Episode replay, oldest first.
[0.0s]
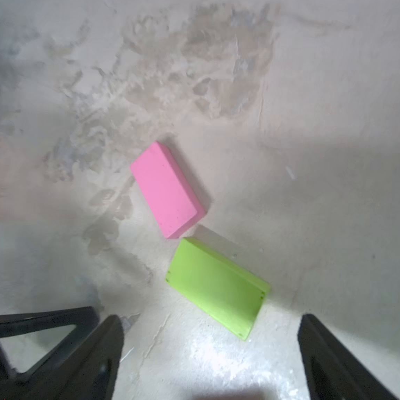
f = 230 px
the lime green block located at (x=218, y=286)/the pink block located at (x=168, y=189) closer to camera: the lime green block
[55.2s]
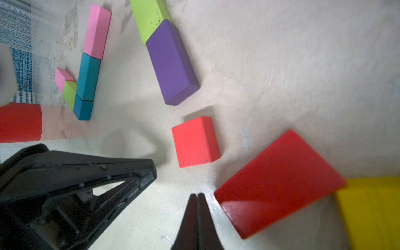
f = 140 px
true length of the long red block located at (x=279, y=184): 6.0 cm
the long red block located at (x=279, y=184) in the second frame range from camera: 7.3 cm
